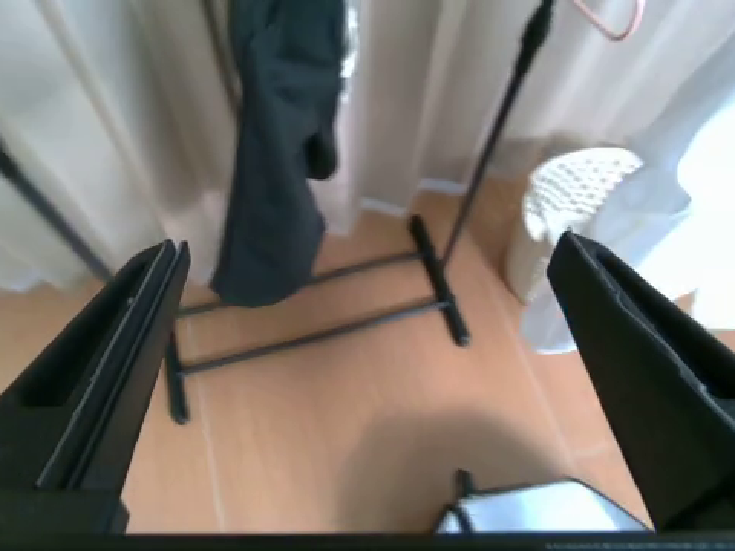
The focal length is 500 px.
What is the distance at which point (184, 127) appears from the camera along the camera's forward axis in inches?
39.43

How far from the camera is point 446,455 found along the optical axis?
124.3cm

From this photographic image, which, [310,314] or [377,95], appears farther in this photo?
[310,314]

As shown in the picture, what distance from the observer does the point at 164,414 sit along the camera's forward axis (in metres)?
1.260

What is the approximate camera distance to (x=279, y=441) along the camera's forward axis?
4.083 feet

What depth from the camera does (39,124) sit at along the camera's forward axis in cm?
85.1

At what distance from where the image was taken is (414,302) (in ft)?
4.657

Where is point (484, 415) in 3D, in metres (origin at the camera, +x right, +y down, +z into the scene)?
(0.292, 0.353, 1.290)

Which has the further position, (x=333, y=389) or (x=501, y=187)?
(x=501, y=187)

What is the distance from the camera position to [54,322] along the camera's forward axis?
1239 mm

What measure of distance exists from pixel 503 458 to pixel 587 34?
985 millimetres

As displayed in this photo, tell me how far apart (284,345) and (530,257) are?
2.159 ft

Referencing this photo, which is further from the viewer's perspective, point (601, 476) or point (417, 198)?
point (417, 198)

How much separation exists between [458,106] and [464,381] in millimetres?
697

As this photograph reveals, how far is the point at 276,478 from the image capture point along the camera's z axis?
1.207 m

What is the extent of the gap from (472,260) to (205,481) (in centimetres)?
93.2

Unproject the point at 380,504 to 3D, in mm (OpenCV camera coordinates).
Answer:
(29, 541, 1191)

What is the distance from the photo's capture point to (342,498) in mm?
1195

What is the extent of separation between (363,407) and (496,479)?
359 mm

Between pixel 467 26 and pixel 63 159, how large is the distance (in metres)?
0.856

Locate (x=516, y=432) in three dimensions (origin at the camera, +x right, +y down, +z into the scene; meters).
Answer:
(0.368, 0.390, 1.277)
